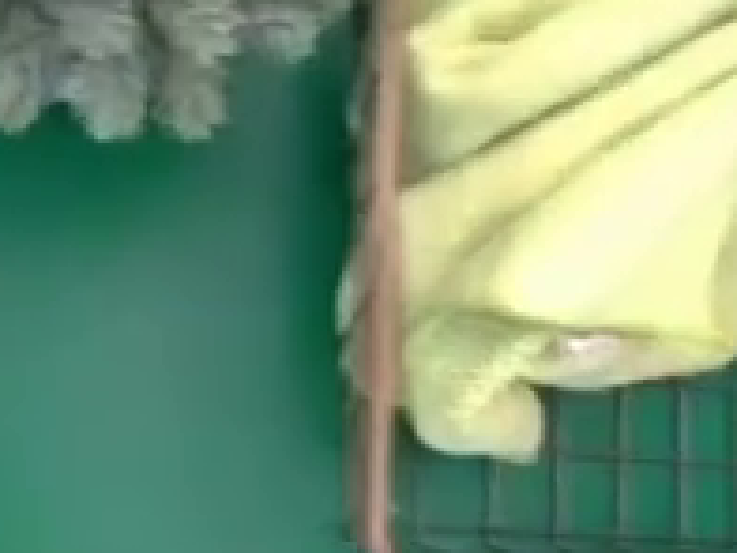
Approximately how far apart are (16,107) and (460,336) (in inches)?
5.02

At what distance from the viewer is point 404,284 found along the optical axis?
1.137 feet

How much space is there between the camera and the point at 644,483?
0.428 metres

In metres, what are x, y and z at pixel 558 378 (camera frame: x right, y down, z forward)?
(0.061, 0.033, 0.384)

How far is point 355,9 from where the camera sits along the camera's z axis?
42.9 cm

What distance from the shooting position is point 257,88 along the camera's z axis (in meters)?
0.414

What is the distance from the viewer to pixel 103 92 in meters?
0.313

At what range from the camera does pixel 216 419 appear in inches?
15.09

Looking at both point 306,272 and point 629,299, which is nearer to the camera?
point 629,299

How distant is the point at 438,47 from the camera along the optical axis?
1.108 ft

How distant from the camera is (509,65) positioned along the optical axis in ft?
1.092

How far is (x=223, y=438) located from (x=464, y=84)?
0.133 metres

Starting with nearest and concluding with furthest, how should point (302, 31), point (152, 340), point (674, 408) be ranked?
point (302, 31)
point (152, 340)
point (674, 408)

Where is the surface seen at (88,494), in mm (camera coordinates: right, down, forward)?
(-83, 66, 366)

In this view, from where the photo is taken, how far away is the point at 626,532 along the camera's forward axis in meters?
0.420

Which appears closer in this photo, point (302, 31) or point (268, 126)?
point (302, 31)

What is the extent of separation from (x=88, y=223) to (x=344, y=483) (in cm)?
11.3

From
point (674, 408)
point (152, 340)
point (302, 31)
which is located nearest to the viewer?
point (302, 31)

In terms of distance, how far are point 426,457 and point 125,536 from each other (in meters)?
0.100

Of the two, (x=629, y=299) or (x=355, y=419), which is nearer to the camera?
(x=629, y=299)

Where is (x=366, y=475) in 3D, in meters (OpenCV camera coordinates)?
(0.000, 0.046, 0.278)

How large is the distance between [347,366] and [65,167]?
0.105 m
